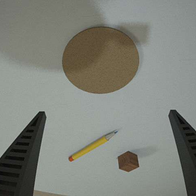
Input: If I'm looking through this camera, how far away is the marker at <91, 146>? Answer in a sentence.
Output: Relative to the camera, the marker at <91, 146> sits at a depth of 14.0 inches.
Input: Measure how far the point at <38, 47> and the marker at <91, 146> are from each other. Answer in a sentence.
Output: The actual distance between the point at <38, 47> and the marker at <91, 146> is close to 8.8 inches.
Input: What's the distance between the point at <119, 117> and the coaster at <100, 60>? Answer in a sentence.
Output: The distance of the point at <119, 117> from the coaster at <100, 60> is about 4.8 inches.
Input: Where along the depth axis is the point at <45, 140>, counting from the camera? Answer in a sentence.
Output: The z-distance from the camera to the point at <45, 140> is 14.0 inches.
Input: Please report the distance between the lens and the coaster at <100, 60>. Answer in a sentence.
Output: The photo places the coaster at <100, 60> at a depth of 9.1 inches.
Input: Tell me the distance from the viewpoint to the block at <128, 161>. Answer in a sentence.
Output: The depth of the block at <128, 161> is 14.6 inches.
